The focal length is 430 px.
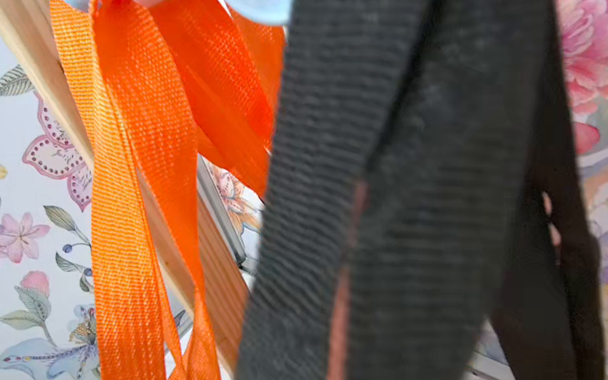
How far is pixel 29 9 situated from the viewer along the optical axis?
202 mm

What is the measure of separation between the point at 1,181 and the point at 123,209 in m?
0.490

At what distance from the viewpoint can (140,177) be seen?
0.147 metres

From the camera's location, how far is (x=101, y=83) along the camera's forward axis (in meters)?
0.136

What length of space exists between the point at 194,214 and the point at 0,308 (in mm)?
537

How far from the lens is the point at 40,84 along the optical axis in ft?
0.713

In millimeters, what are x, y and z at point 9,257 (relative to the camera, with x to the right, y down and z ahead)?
(-378, 83, 542)

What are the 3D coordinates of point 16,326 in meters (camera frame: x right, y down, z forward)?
(-0.386, 0.173, 0.555)

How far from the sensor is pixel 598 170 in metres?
0.340

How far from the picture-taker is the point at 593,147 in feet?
1.092

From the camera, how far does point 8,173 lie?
53.4cm

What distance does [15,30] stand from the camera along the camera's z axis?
0.203 m

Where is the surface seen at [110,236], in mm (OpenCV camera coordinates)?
(-69, 16, 151)

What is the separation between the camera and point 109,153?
144mm

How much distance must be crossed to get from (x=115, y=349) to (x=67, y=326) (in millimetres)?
542

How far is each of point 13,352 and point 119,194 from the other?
562 mm
